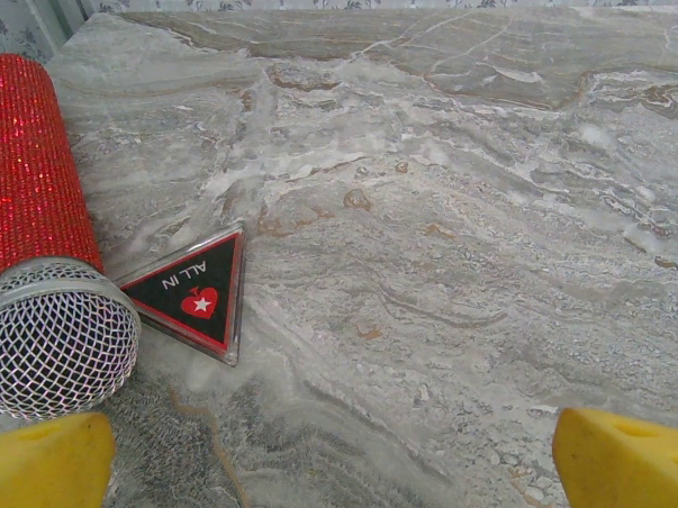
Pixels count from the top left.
Question: Sweeping across the image from its left edge, which of the triangular card at (195, 295) or the red microphone at (30, 202) would the gripper draw level with first?
Answer: the red microphone

Question: Cropping away the lower part of the picture bit by bit, which of the red microphone at (30, 202) or the triangular card at (195, 295) is the last to remain?
Answer: the red microphone

Question: Sliding the red microphone at (30, 202) straight sideways out of the frame, which way is the longer trip, right or left?
Answer: right

Question: If arms enter from the left and right edges of the photo and the nearer arm always does the grasp, should the left arm take the triangular card at (195, 295)?
Answer: yes

Question: Suppose the image is mirrored top-to-bottom; is the red microphone at (30, 202) then positioned lower in it than the triangular card at (195, 295)?
Answer: yes

